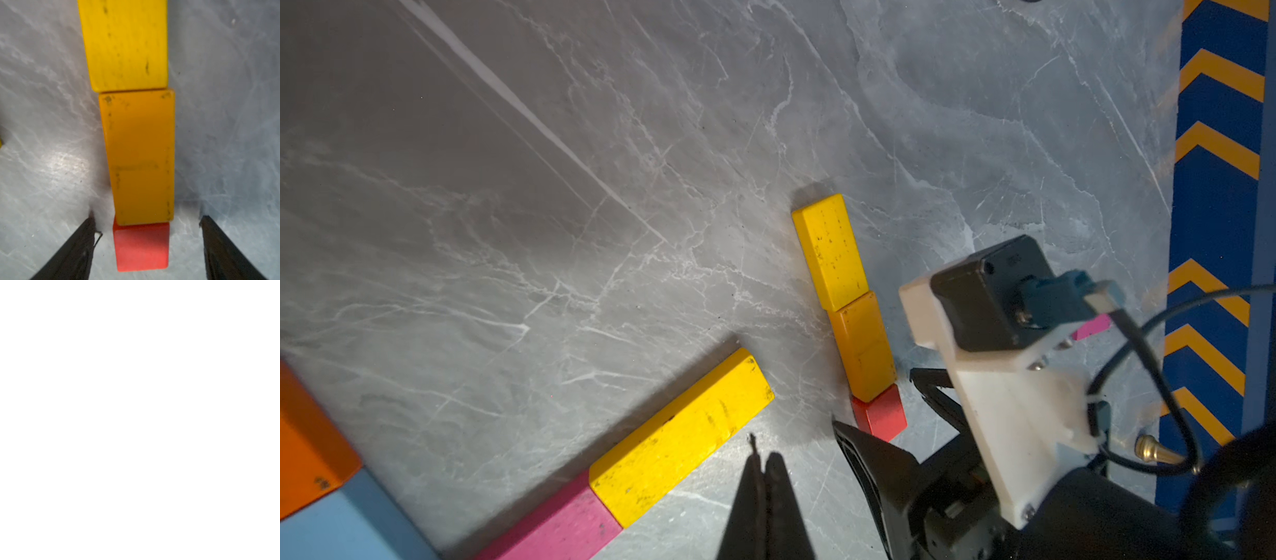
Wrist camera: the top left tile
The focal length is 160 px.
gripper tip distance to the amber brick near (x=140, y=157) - 2.0 inches
